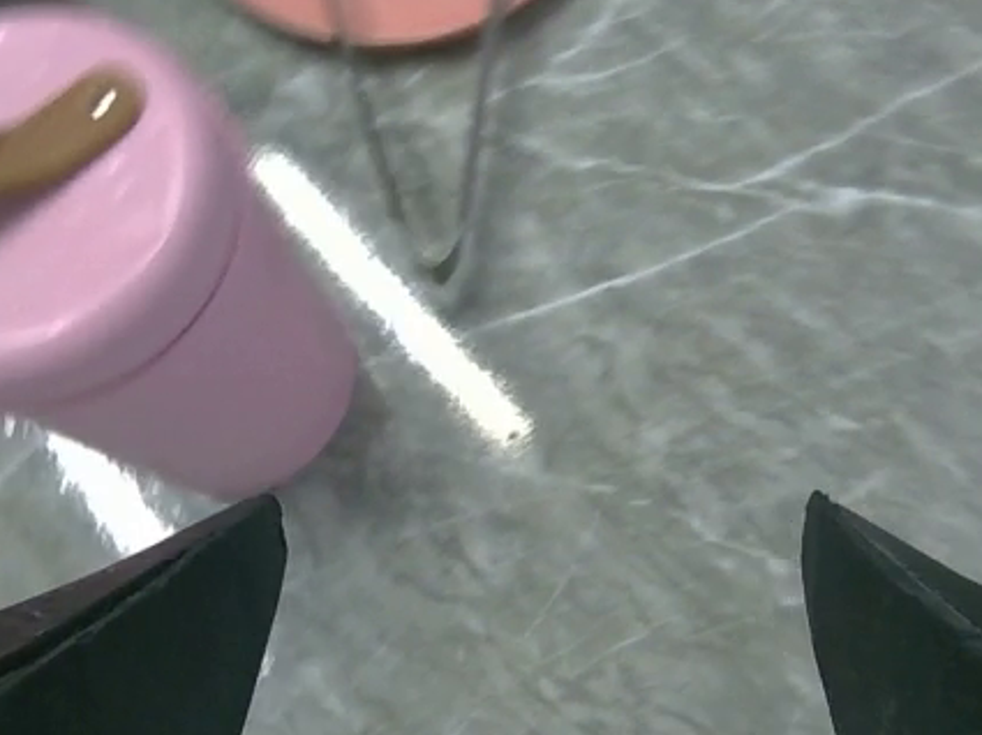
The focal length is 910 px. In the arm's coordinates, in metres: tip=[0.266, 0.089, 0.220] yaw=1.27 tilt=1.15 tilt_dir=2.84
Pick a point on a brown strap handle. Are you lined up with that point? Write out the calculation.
Brown strap handle: at (47, 146)
Spot straight below the gripper: (555, 605)
Offset right in the picture ≈ -0.124 m
Offset up in the picture ≈ 0.099 m
Picture right, in the arm's axes = (cos(yaw), sin(yaw)) = (cos(1.27), sin(1.27)) = (0.296, 0.955)
Picture up, in the arm's axes = (-sin(yaw), cos(yaw)) = (-0.955, 0.296)
Move = offset right × picture right + offset up × picture up = -0.124 × (0.296, 0.955) + 0.099 × (-0.955, 0.296) = (-0.131, -0.089) m
Goal = tip + move = (0.266, 0.089) + (-0.131, -0.089) = (0.135, 0.000) m
Length of the move = √((-0.131)² + (-0.089)²) = 0.158 m
Lined up (within 0.02 m)? 0.158 ≥ 0.02, so no
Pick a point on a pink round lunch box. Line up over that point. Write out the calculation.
Pink round lunch box: at (139, 308)
Spot straight below the gripper: (555, 605)
Offset right in the picture ≈ -0.100 m
Offset up in the picture ≈ 0.060 m
Picture right, in the arm's axes = (cos(yaw), sin(yaw)) = (cos(1.27), sin(1.27)) = (0.296, 0.955)
Picture up, in the arm's axes = (-sin(yaw), cos(yaw)) = (-0.955, 0.296)
Move = offset right × picture right + offset up × picture up = -0.100 × (0.296, 0.955) + 0.060 × (-0.955, 0.296) = (-0.087, -0.078) m
Goal = tip + move = (0.266, 0.089) + (-0.087, -0.078) = (0.179, 0.011) m
Length of the move = √((-0.087)² + (-0.078)²) = 0.117 m
Lined up to begin with (within 0.02 m)? 0.117 ≥ 0.02, so no
